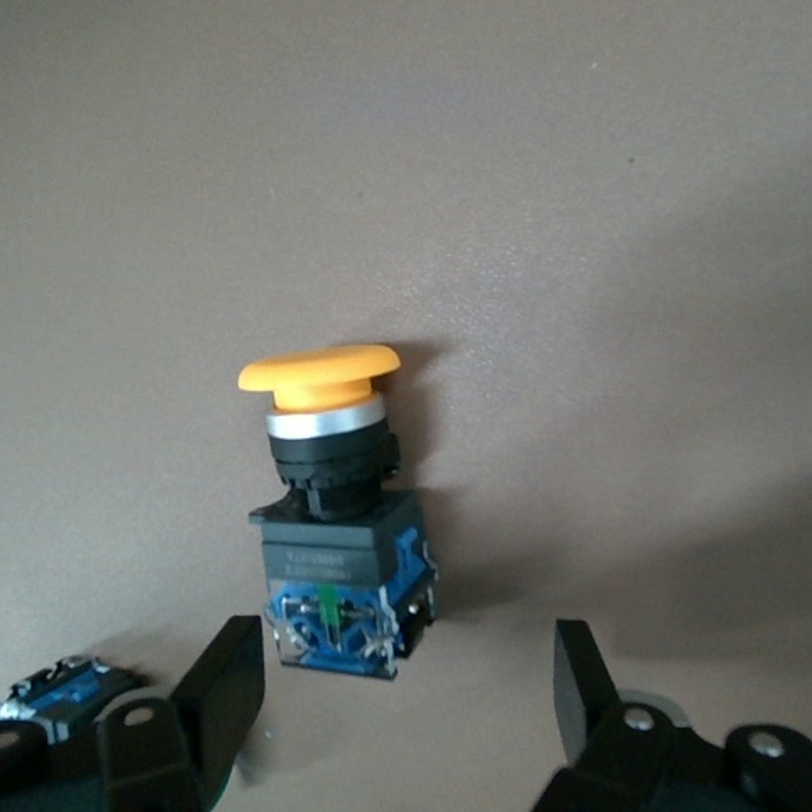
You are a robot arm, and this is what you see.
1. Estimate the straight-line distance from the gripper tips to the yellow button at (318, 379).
71 mm
